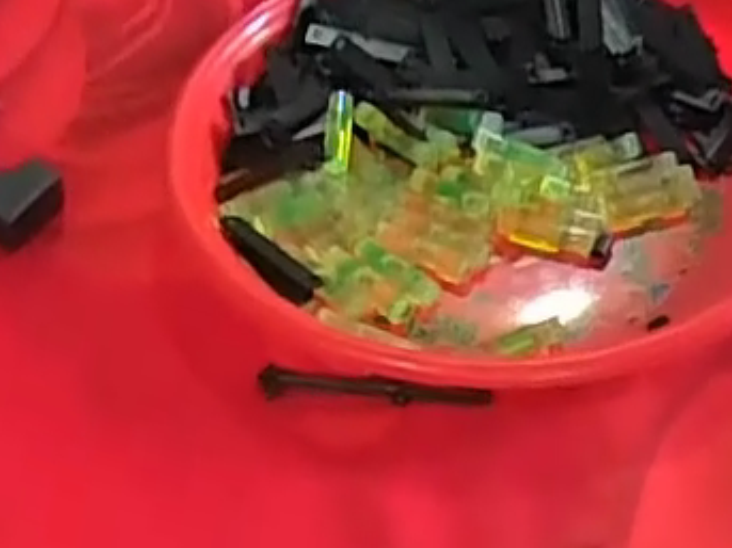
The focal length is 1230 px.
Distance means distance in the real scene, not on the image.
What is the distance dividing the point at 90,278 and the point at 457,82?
0.16 metres

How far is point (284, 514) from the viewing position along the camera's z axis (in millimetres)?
389

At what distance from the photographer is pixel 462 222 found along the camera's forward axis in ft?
1.49

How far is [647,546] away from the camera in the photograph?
1.194ft

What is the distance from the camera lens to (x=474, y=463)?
0.39 meters

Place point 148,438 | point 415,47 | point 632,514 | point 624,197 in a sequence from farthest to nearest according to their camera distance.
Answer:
1. point 415,47
2. point 624,197
3. point 148,438
4. point 632,514

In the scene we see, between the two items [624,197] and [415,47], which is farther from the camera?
[415,47]

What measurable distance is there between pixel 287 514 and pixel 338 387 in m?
0.05

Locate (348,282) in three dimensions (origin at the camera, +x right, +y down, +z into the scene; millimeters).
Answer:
(-6, 3, 445)

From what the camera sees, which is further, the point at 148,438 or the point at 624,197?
the point at 624,197

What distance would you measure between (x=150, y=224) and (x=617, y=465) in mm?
201

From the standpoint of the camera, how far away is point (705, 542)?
37.2 centimetres

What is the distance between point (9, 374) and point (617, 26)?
10.53 inches

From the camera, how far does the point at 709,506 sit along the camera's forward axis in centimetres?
38.1

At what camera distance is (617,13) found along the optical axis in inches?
19.66

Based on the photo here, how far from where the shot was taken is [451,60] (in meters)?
0.51

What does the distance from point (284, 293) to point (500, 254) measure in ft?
0.26

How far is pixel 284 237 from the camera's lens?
1.495ft

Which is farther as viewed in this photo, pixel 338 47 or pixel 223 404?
pixel 338 47

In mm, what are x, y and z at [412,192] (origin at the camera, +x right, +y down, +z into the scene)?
(18, -31, 468)

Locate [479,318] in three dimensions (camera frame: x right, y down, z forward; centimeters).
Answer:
(4.0, 1.6, 43.5)

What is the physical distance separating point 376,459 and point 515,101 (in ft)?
0.56

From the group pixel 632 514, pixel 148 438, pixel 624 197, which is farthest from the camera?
pixel 624 197
